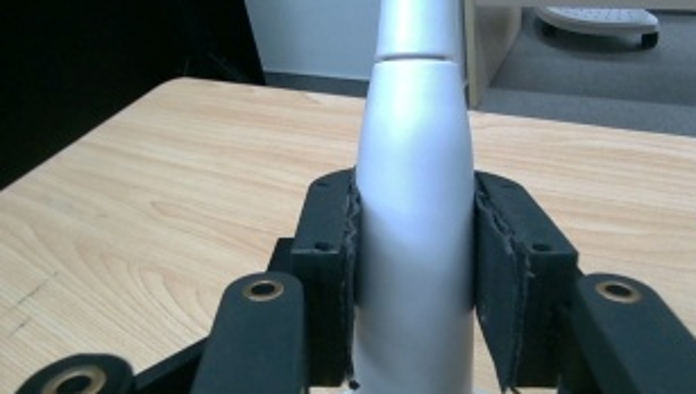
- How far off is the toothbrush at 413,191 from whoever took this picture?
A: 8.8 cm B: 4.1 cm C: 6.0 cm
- A
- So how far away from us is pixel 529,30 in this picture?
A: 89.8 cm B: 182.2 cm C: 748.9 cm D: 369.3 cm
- B
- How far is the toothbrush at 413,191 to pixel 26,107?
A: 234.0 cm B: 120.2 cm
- B
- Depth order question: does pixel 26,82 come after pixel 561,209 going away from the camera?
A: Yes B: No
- A
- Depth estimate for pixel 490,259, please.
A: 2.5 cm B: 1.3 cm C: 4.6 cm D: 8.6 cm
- D
